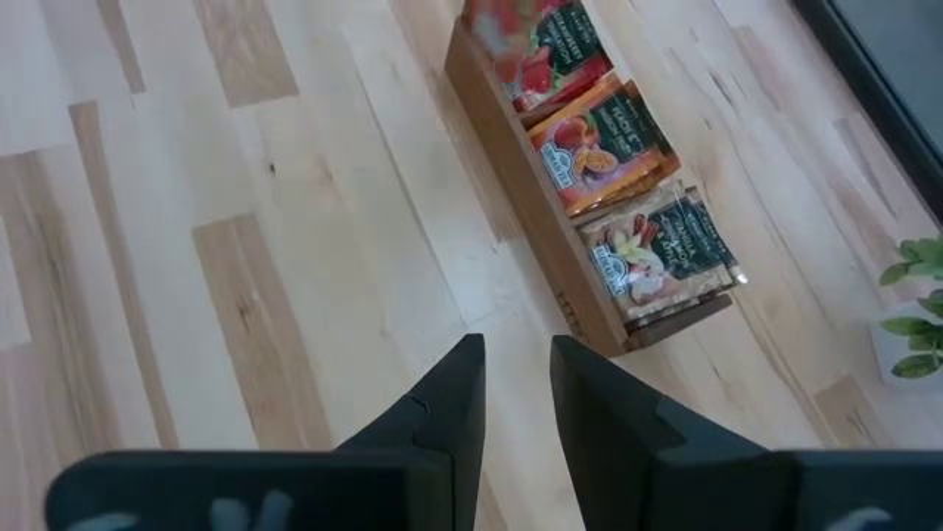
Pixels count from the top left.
distance gripper fingertips→the tray at (514, 192), in cm?
22.6 cm
